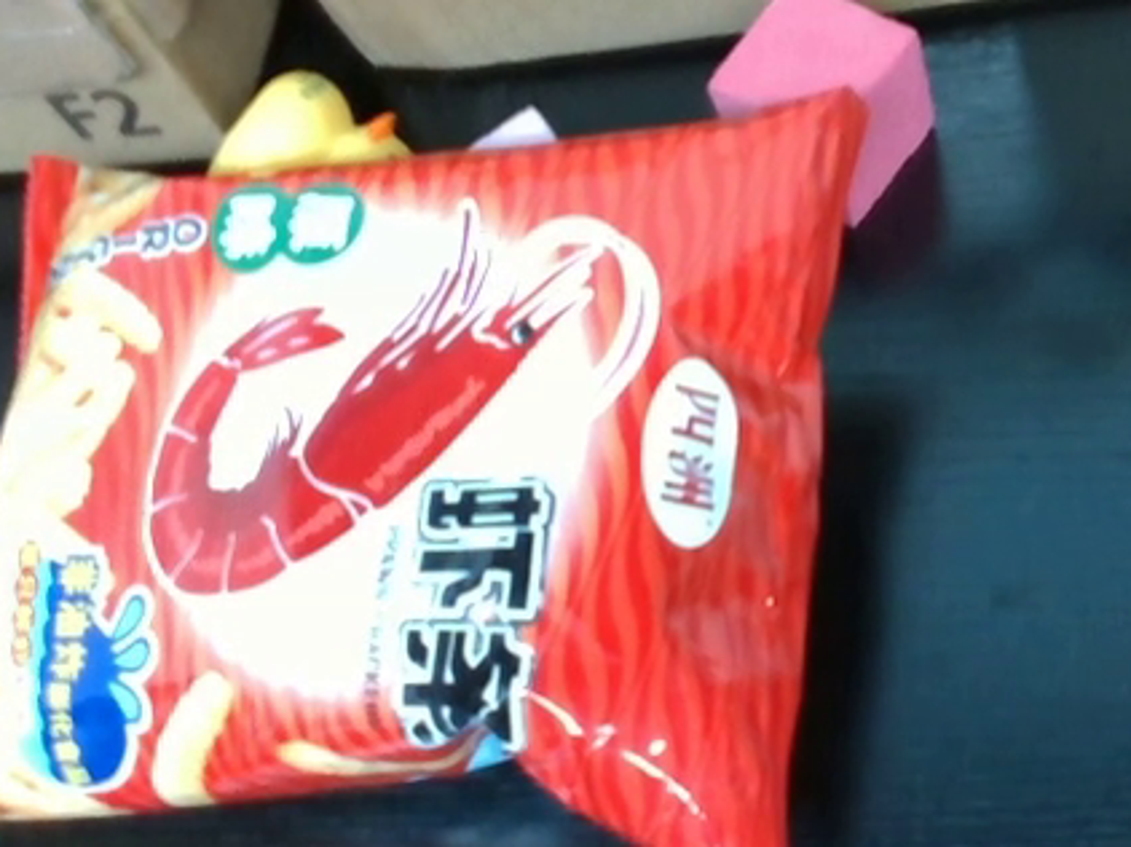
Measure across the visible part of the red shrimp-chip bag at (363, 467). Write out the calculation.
Physical size ≈ 17.6 cm
Edges: (1, 435), (815, 507)
Size in pixels = √((815 − 1)² + (507 − 435)²) = 817 px
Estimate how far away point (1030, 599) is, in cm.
34.5
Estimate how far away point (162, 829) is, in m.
0.366
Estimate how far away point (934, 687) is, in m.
0.341
